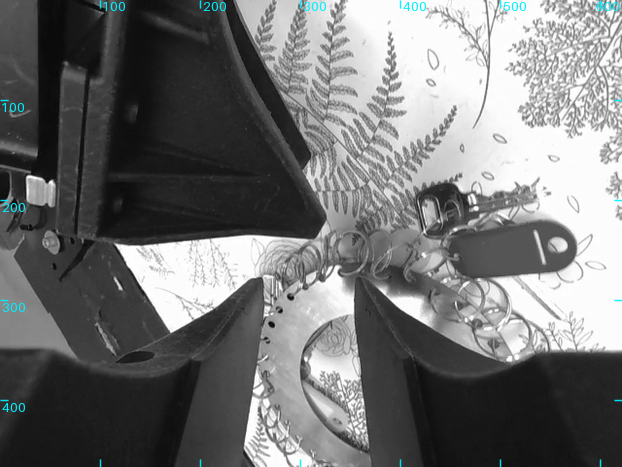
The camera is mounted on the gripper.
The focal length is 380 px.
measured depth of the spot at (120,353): 30.8 cm
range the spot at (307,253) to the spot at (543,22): 14.2 cm
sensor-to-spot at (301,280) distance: 20.5 cm
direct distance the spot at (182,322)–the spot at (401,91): 20.4 cm
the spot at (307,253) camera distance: 20.8 cm
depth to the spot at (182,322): 26.6 cm
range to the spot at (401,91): 16.9 cm
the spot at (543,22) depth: 14.1 cm
